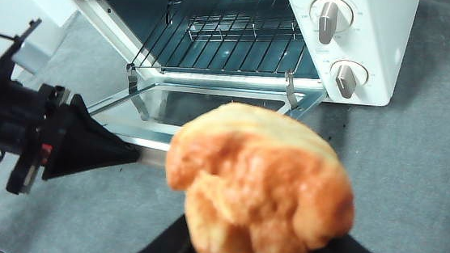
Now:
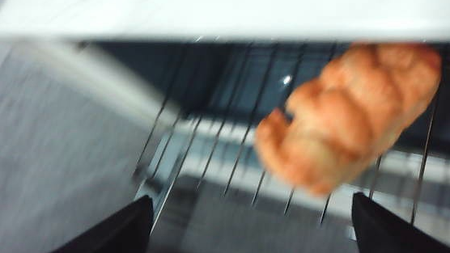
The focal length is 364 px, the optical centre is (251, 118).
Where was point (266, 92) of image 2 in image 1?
[213, 58]
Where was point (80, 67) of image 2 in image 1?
[107, 21]
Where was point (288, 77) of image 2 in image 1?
[227, 50]
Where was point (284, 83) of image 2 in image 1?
[224, 53]
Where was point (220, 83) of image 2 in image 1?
[186, 54]
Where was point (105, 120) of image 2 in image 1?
[110, 85]
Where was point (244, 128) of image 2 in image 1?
[196, 73]
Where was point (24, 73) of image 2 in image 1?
[52, 61]
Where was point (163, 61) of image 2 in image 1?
[152, 30]
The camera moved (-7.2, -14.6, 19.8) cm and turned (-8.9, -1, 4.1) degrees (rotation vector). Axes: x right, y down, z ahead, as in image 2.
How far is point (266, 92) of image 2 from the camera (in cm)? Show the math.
In image 1: (213, 58)
Lens distortion: small
Corrected for the turn = (213, 58) rotated by (8.9, 1, -4.1) degrees = (212, 1)
Parallax in y = 1 - 92 = -91 px
Pixels from centre = 1 - 118 = -117 px
Depth = (focal length * move down - pixels from centre * move ahead) / parallax = (364 * (-14.6) - (-117) * 19.8) / (-91) = (-5314.4 - (-2316.6)) / (-91) = -2997.8 / (-91) = 32.9 cm
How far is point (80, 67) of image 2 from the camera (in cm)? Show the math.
In image 1: (107, 21)
Lens distortion: small
Corrected for the turn = (107, 21) rotated by (8.9, 1, -4.1) degrees = (98, -31)
Parallax in y = -31 - 67 = -98 px
Pixels from centre = -31 - 118 = -149 px
Depth = (focal length * move down - pixels from centre * move ahead) / parallax = (364 * (-14.6) - (-149) * 19.8) / (-98) = (-5314.4 - (-2950.2)) / (-98) = -2364.2 / (-98) = 24.1 cm
